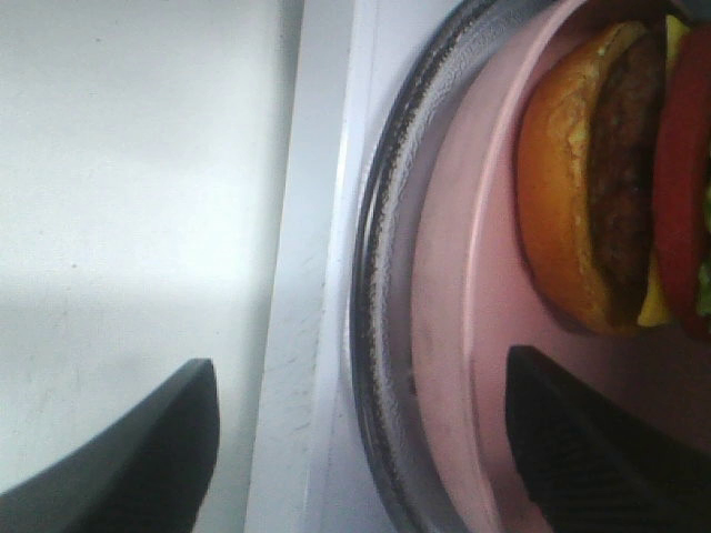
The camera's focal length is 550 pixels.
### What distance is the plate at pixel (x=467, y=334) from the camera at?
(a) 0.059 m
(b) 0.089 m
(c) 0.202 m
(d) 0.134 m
d

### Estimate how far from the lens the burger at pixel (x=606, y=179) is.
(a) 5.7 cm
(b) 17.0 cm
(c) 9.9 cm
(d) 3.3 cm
b

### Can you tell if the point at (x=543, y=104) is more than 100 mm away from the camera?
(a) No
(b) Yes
b

